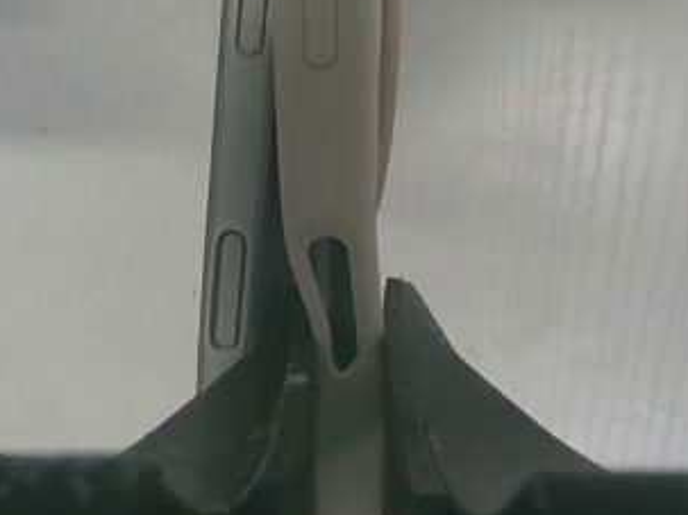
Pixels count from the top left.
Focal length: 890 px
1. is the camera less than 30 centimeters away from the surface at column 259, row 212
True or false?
True.
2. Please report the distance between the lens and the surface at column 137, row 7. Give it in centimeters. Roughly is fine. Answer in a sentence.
The image puts the surface at column 137, row 7 at a depth of 23 centimeters.
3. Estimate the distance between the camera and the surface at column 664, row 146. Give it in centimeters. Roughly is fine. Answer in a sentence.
The surface at column 664, row 146 sits 21 centimeters from the camera.
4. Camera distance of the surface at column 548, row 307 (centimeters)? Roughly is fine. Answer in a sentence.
The camera is separated from the surface at column 548, row 307 by 25 centimeters.
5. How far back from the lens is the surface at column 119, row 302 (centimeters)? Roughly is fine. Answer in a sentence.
From the viewpoint of this photo, the surface at column 119, row 302 is 28 centimeters away.
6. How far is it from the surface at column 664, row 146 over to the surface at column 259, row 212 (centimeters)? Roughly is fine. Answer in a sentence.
The segment joining the surface at column 664, row 146 and the surface at column 259, row 212 has a length of 13 centimeters.
